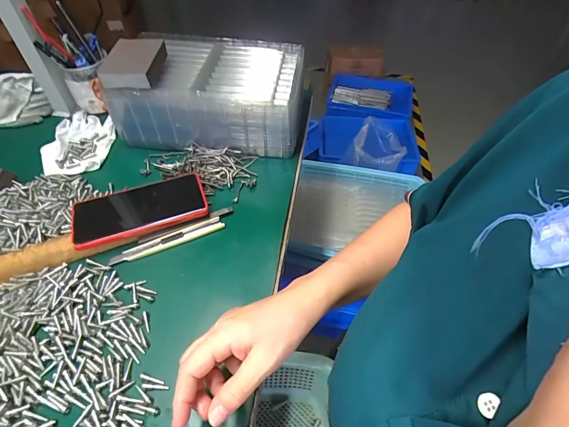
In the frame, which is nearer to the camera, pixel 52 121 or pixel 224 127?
pixel 224 127

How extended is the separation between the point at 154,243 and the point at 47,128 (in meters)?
0.340

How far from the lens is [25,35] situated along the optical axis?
0.493 meters

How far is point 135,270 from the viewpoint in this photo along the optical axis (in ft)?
1.328

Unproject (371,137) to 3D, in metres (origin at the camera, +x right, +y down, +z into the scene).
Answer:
(0.308, -0.270, 1.215)

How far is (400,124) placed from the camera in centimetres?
149.1

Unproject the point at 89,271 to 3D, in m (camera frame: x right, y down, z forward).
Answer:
(-0.230, 0.068, 0.406)

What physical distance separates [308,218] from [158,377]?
20.45 inches

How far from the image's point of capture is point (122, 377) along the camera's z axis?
32.9cm

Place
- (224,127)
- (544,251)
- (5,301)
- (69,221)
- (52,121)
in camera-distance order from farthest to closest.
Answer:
(52,121) > (224,127) > (69,221) > (5,301) > (544,251)

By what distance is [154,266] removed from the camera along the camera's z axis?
40.9cm

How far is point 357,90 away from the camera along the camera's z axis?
171.4 centimetres

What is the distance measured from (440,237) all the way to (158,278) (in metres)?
0.307

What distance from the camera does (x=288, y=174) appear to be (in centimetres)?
51.6

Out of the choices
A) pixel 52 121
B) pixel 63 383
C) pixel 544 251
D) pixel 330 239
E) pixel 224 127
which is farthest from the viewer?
pixel 330 239

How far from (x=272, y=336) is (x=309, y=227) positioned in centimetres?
51.9

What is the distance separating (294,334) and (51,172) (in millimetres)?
445

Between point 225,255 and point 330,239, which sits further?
point 330,239

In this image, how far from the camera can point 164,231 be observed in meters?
0.435

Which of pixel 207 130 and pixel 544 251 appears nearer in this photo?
pixel 544 251

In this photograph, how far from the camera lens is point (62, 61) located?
0.523 metres

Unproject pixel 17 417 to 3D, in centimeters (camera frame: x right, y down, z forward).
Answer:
(-23.8, 18.2, 30.6)

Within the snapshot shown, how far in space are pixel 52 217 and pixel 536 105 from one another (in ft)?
1.651
